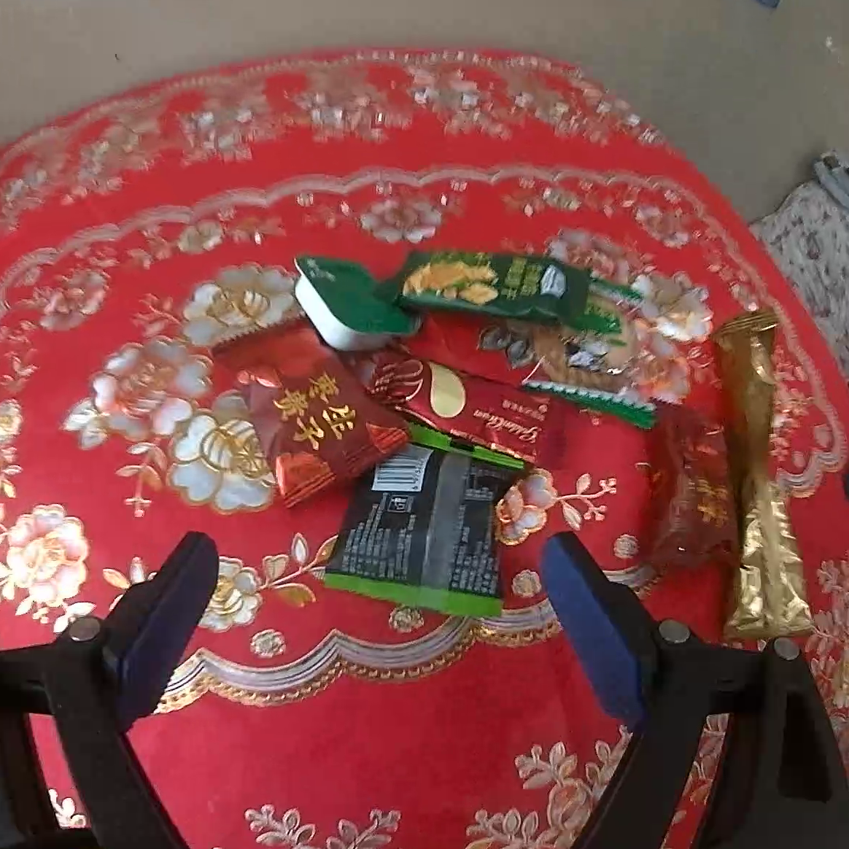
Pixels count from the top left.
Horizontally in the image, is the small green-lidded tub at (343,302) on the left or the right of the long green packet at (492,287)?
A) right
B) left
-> B)
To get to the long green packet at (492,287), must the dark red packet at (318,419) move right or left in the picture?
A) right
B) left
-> A)
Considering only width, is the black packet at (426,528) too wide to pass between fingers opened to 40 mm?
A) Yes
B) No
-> A)
